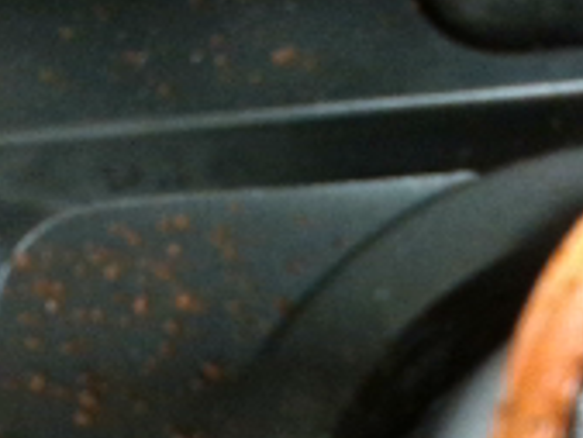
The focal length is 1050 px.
Measured from the camera, the spot at [474, 156] is 75 millimeters away.
The spot at [346, 125] has a depth from the camera of 70 millimeters.
From the viewpoint of this photo, the spot at [381, 198] is 76 millimeters away.
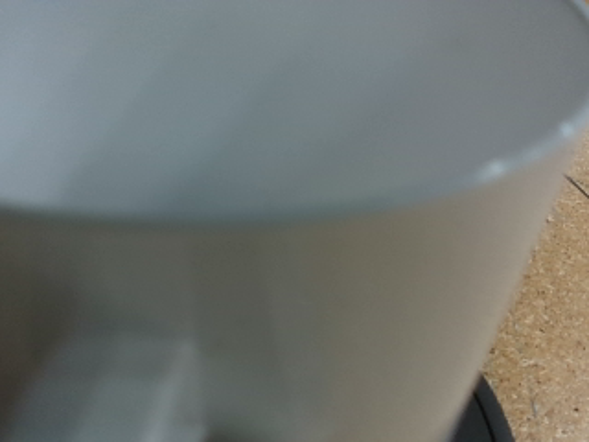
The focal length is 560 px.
Measured from the camera, the spot at [503, 350] is 180 millimeters away.
The spot at [483, 369] has a depth from the camera of 173 millimeters.
From the viewpoint of this photo, the spot at [538, 337] is 187 millimeters away.
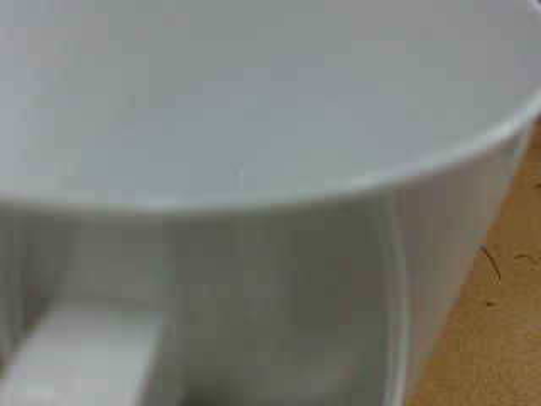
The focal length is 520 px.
Measured from the camera, the spot at [477, 339] is 486 millimeters away.
The spot at [479, 352] has a depth from the camera of 470 millimeters.
From the viewpoint of this photo, the spot at [443, 332] is 488 millimeters away.
